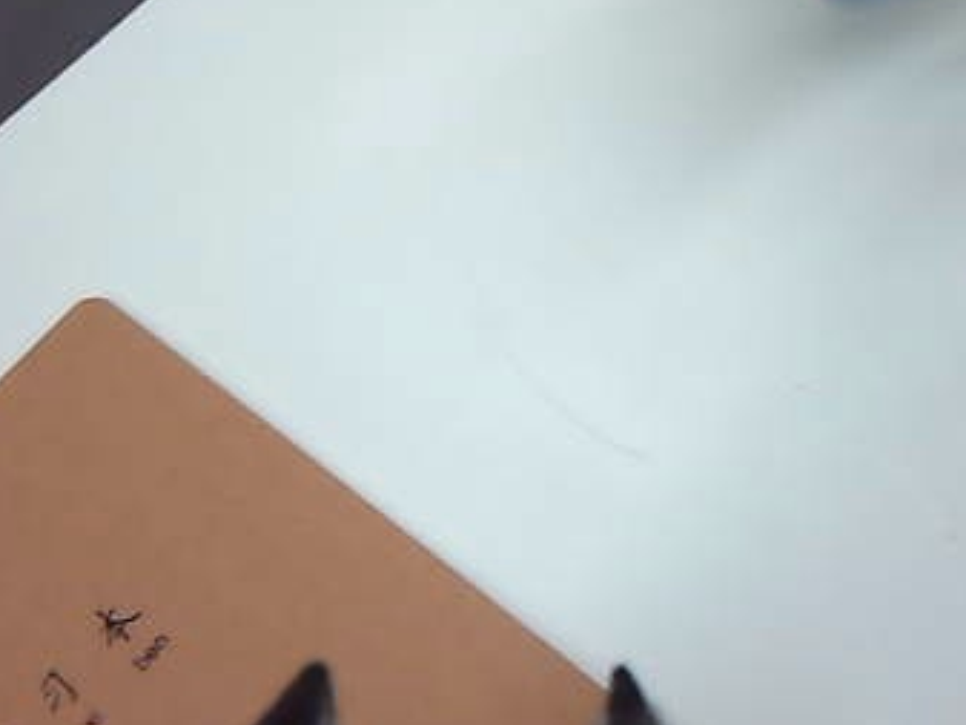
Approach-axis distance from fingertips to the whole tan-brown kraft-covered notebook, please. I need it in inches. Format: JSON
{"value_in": 7.3}
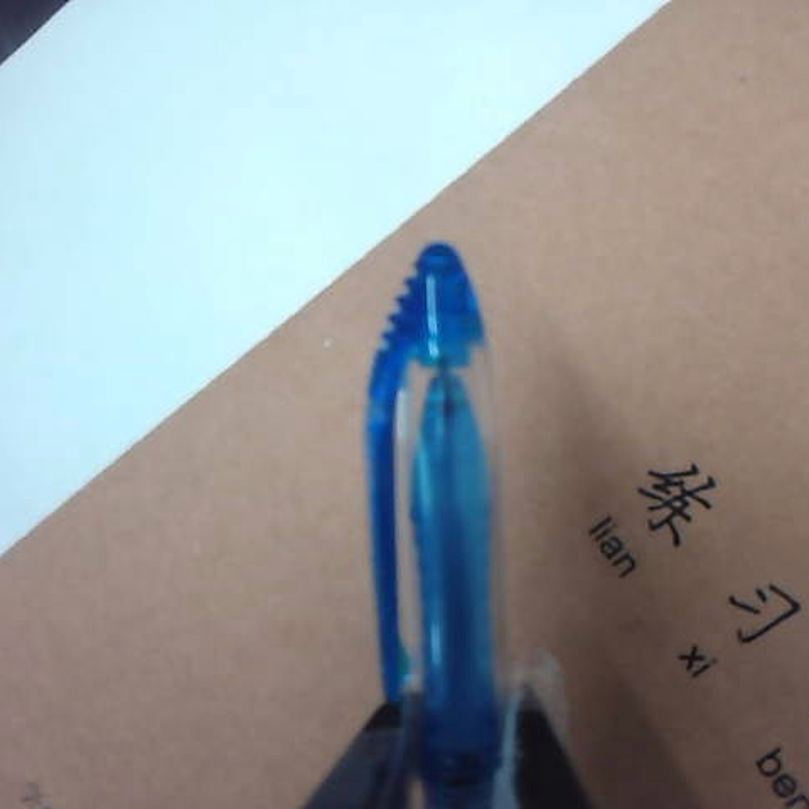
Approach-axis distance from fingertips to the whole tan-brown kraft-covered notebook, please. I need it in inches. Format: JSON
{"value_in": 2.6}
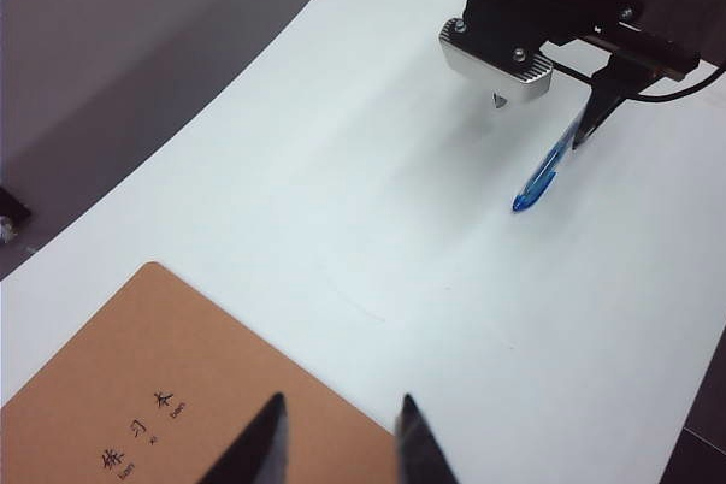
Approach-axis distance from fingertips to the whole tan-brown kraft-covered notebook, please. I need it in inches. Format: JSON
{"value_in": 7.6}
